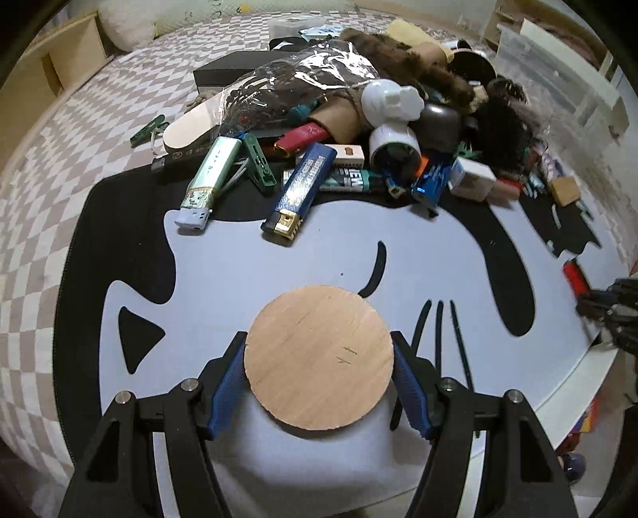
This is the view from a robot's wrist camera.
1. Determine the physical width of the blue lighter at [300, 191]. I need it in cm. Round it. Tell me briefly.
The blue lighter at [300, 191] is roughly 2 cm across.
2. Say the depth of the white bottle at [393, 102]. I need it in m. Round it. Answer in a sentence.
Along the camera's viewing axis, the white bottle at [393, 102] is 0.15 m out.
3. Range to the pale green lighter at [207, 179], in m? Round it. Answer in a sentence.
Relative to the camera, the pale green lighter at [207, 179] sits at a depth of 0.15 m.
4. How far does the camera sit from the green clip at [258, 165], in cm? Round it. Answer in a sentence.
The range from the camera to the green clip at [258, 165] is 17 cm.
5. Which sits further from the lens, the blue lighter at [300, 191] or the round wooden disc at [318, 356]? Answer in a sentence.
Given the round wooden disc at [318, 356] and the blue lighter at [300, 191], the farther one from the lens is the blue lighter.
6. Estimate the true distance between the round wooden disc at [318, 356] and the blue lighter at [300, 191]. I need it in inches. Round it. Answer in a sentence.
Measured point to point, the round wooden disc at [318, 356] and the blue lighter at [300, 191] are 4 in apart.
